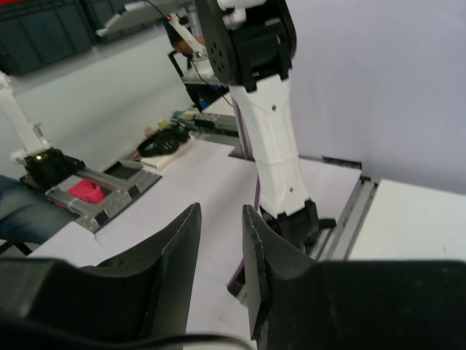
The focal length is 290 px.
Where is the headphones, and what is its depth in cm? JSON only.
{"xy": [165, 141], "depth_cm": 86.1}
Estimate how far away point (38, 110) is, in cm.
192.3
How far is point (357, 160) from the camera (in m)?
0.698
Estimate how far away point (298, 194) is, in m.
0.417
